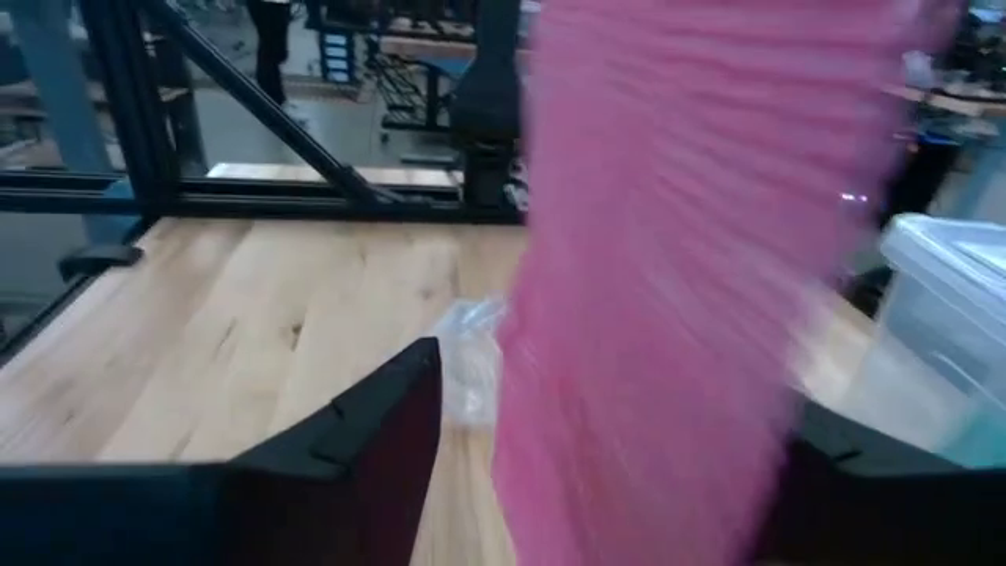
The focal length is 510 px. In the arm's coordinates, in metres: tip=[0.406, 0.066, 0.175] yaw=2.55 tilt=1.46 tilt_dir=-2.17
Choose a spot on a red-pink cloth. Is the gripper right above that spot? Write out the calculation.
Red-pink cloth: pixel (714, 117)
Spot straight below the gripper: (550, 367)
Gap right in the image ≈ 0.013 m
Gap up in the image ≈ -0.019 m, after correcting for the viewing angle (in raw pixels, the point is above the landing spot)
Image right, in the arm's axes = (cos(yaw), sin(yaw)) = (cos(2.55), sin(2.55)) = (-0.830, 0.558)
Image up, in the arm's axes = (-sin(yaw), cos(yaw)) = (-0.558, -0.830)
Move = gap right * image right + gap up * image up = 0.013 * (-0.830, 0.558) + (-0.019) * (-0.558, -0.830) = (0.000, 0.023) m
Target = tip + move = (0.406, 0.066) + (0.000, 0.023) = (0.406, 0.089) m
Length of the move = sqrt(0.000^2 + 0.023^2) = 0.023 m
Lined up (within 0.02 m)? 0.023 >= 0.02, so no
